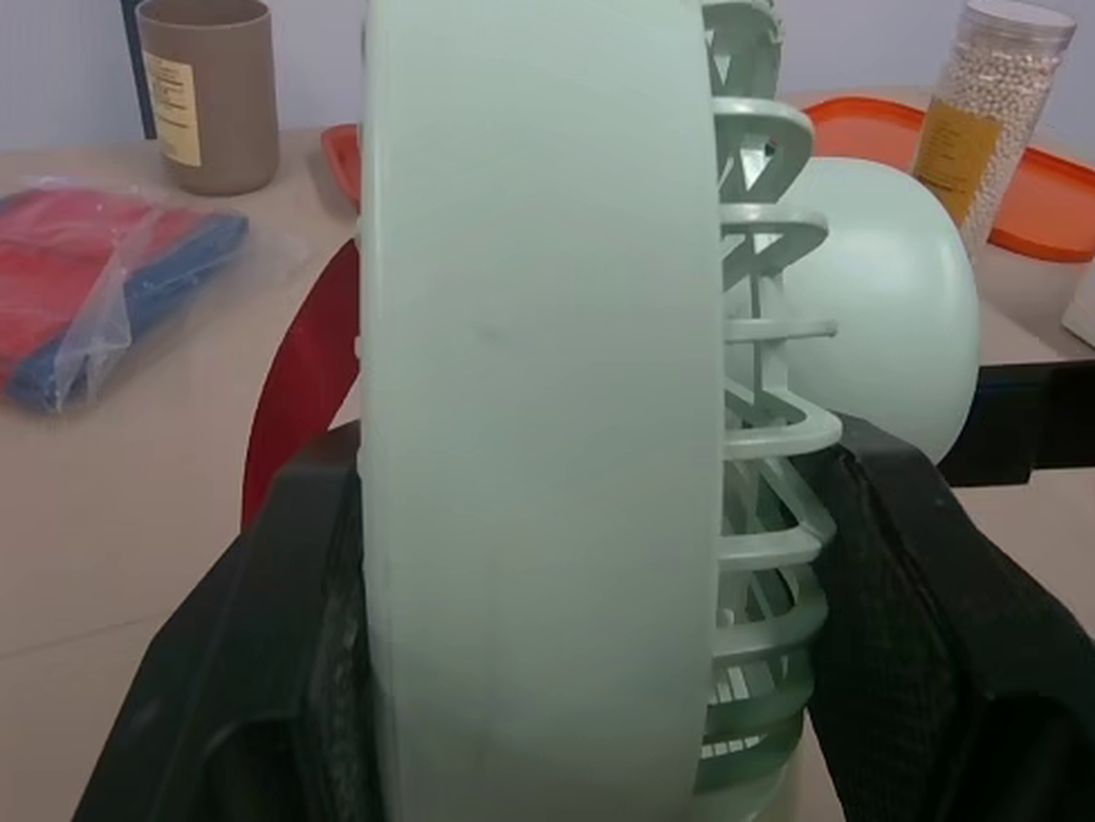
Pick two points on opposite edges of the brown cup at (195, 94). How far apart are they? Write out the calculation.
Real size ≈ 7.4 cm
Edge pixels: (150, 98), (275, 89)
Size in pixels = √((275 - 150)² + (98 - 89)²) = 125 px
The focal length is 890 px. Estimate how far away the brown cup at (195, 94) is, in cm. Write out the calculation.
Distance = focal length · real size / size in pixels = 890 · 7.4 / 125 = 52.7 cm
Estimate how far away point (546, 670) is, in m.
0.061
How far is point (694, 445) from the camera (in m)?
0.060
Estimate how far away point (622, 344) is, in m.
0.060
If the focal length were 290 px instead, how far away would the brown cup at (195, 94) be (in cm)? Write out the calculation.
Distance = focal length · real size / size in pixels = 290 · 7.4 / 125 = 17.2 cm
